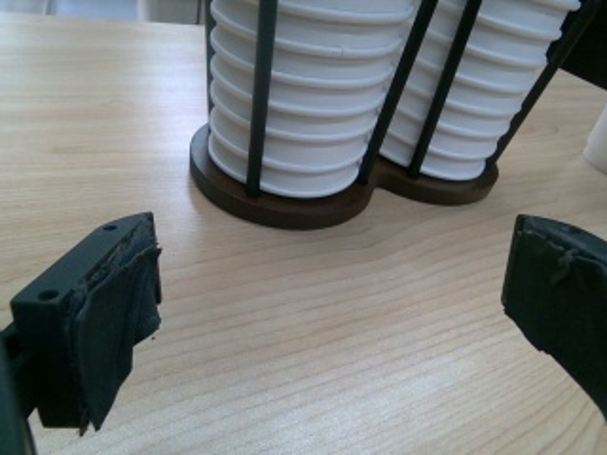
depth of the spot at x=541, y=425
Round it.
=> 15 centimeters.
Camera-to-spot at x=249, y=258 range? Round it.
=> 18 centimeters.
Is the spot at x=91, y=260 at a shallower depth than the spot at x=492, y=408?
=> Yes.
